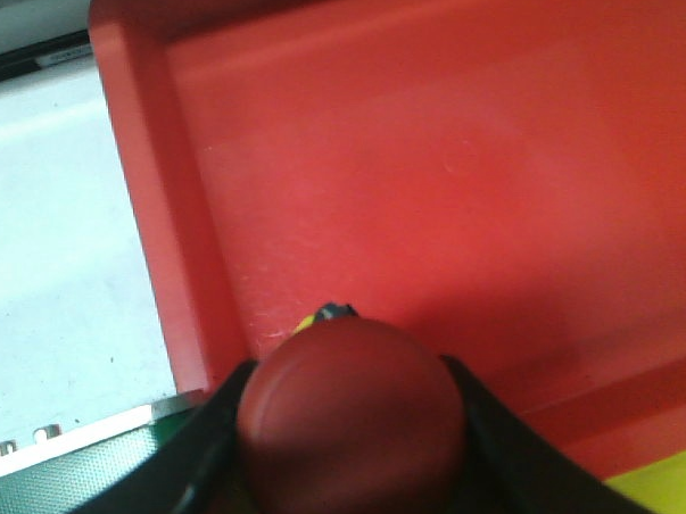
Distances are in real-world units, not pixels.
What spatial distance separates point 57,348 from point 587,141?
24.5 centimetres

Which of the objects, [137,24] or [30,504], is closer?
[30,504]

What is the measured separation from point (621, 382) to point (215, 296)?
16.4cm

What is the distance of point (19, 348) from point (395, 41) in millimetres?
215

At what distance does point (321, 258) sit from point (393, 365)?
0.16 meters

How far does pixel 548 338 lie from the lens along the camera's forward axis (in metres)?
0.23

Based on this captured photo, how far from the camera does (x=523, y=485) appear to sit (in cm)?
7.1

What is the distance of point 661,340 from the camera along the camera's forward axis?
8.95 inches

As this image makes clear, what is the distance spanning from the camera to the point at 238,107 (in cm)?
26.1

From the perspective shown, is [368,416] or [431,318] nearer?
[368,416]

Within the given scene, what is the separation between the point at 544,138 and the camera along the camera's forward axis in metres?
0.25

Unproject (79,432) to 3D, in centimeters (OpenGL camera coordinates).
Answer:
(-7.4, -4.9, -15.9)

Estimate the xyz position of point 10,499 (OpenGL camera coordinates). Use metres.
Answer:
(-0.091, -0.067, -0.156)

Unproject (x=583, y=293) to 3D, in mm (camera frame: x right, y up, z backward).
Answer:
(100, -15, -234)

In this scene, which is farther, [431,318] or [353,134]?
[353,134]

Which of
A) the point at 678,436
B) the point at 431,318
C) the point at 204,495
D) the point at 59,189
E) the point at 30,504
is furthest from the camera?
the point at 59,189

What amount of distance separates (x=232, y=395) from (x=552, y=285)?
175 mm

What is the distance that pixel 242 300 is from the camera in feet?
0.78

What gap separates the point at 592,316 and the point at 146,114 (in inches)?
7.92

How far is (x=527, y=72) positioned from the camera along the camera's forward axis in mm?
261

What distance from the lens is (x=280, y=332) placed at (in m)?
0.23

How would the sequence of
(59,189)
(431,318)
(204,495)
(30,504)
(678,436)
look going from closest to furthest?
(204,495), (30,504), (678,436), (431,318), (59,189)

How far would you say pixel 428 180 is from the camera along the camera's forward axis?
0.823ft
